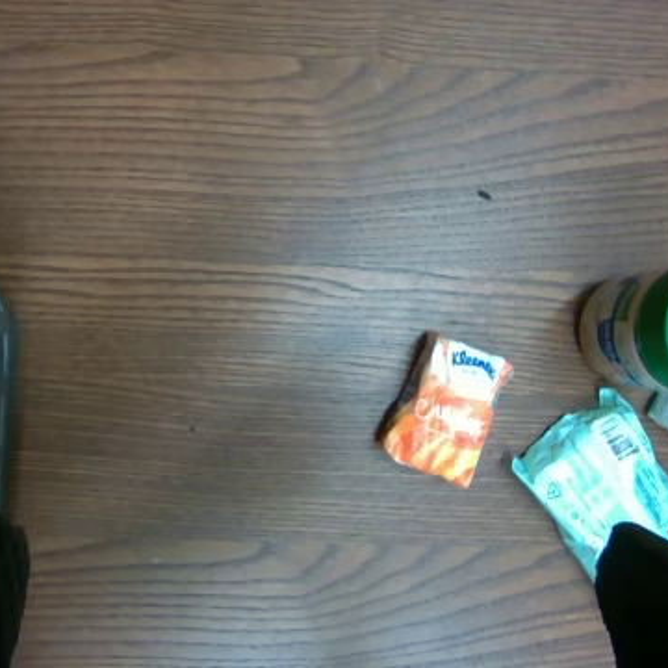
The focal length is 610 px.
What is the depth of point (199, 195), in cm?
35.2
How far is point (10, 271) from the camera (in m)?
0.348
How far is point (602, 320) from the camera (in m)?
0.328
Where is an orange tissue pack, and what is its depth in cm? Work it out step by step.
Position in the image: (444, 409)
Edge pixels: (422, 470), (468, 346)
Size in the image = √((468 - 422)² + (470 - 346)²) = 132 px
Real size ≈ 7.2 cm
Distance from the camera = focal length × real size / size in the image = 610 × 7.2 / 132 = 33.3 cm
